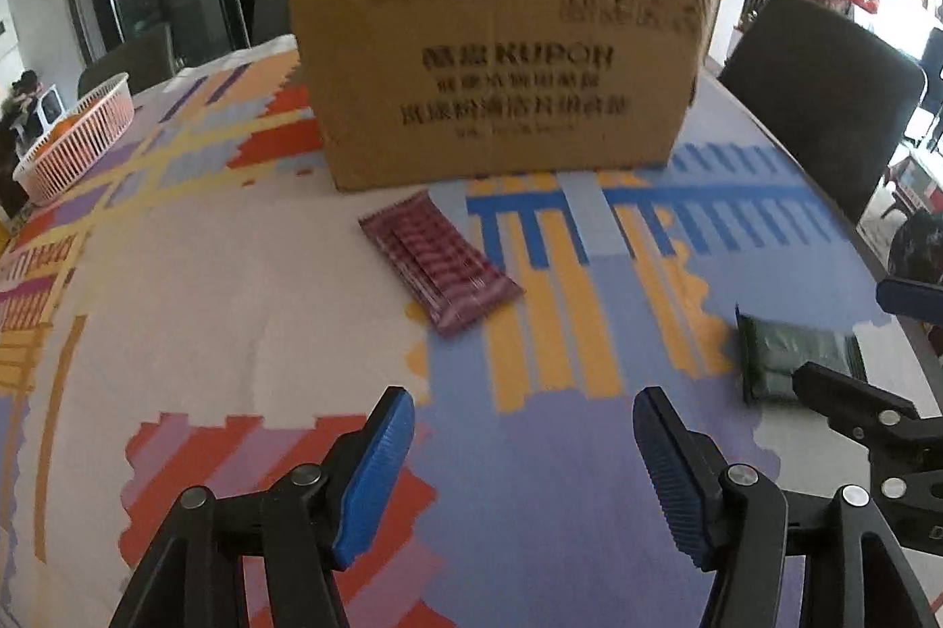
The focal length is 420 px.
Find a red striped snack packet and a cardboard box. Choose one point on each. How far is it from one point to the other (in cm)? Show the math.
Red striped snack packet: at (451, 277), depth ~ 20.3 cm
Cardboard box: at (454, 55), depth ~ 18.9 cm
Gap across the image ~ 11.5 cm
Depth gap = 20.3 - 18.9 = 1.4 cm
Distance = sqrt(gap across the image**2 + depth gap**2) = sqrt(11.5**2 + 1.4**2) = 11.6 cm
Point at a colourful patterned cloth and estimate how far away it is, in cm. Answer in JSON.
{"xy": [199, 317], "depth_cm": 19.0}
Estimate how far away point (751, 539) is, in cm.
5.4
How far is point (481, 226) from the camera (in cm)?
23.7
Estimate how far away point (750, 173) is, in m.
0.288
